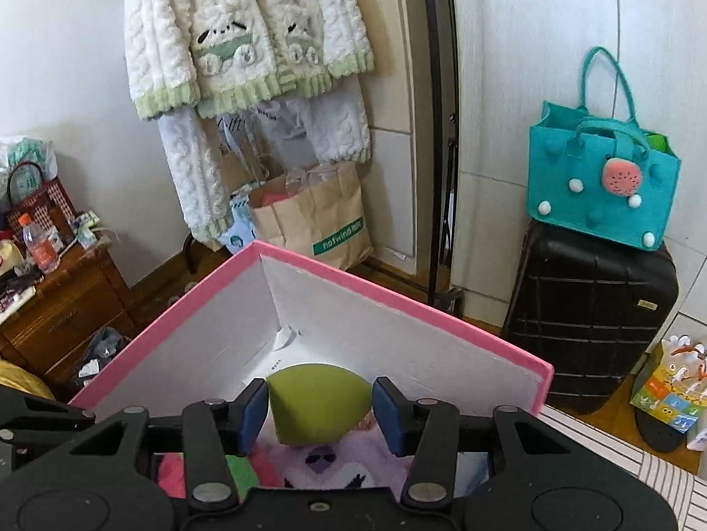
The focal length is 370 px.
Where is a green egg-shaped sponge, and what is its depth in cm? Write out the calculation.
Pixel: (317, 401)
Opposite edges: (316, 364), (328, 442)
Apparent size = √((328 - 316)² + (442 - 364)²) = 79 px
Actual size ≈ 3.4 cm
Distance = focal length · actual size / apparent size = 370 · 3.4 / 79 = 15.9 cm
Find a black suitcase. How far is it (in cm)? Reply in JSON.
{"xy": [591, 302], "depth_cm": 56.4}
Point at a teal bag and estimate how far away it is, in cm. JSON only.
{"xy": [599, 176], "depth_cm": 45.7}
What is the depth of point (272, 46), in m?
0.634
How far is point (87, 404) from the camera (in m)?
0.180
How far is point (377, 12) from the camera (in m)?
0.706
